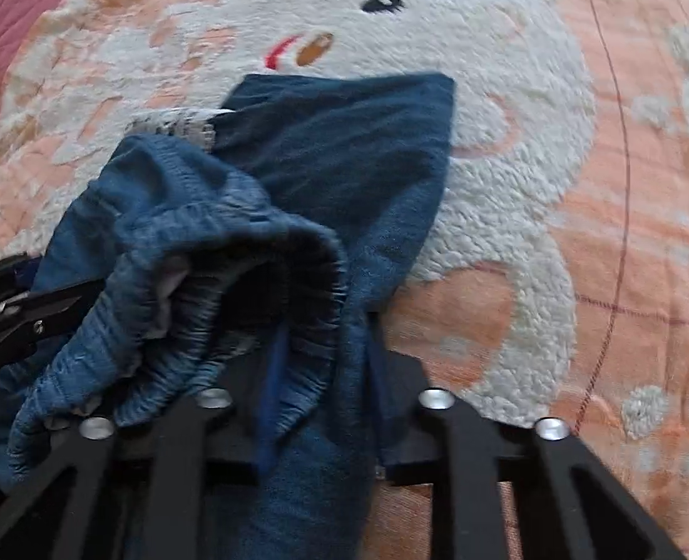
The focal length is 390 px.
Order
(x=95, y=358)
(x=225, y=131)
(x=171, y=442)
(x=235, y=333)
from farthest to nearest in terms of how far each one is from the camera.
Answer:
(x=225, y=131) → (x=235, y=333) → (x=95, y=358) → (x=171, y=442)

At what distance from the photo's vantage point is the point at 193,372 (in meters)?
0.108

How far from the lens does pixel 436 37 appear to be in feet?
0.600

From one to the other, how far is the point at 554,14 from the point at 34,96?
0.591m

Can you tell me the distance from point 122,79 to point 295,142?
0.275 metres

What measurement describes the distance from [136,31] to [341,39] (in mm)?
309

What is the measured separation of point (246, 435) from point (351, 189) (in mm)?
87

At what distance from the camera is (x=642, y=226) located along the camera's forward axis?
11.5cm

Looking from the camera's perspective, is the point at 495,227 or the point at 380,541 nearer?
the point at 380,541

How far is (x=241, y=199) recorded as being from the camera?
0.107m

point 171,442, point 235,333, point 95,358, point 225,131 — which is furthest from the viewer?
point 225,131

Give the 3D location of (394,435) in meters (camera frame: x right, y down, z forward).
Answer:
(0.011, 0.033, 0.076)

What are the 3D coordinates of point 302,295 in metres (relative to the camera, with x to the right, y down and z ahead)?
(-0.012, 0.005, 0.114)

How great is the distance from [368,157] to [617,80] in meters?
0.146

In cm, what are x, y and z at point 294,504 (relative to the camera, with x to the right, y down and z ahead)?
(-1.3, 6.6, 9.8)

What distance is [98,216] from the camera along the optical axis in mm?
144

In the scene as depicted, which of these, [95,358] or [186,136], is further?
[186,136]

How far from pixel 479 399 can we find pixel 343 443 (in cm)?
4.2

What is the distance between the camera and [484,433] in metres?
0.071

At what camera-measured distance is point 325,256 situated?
110 mm

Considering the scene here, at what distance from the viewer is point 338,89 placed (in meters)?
0.144

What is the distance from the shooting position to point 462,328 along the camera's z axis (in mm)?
120

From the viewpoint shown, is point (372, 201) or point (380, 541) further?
point (372, 201)
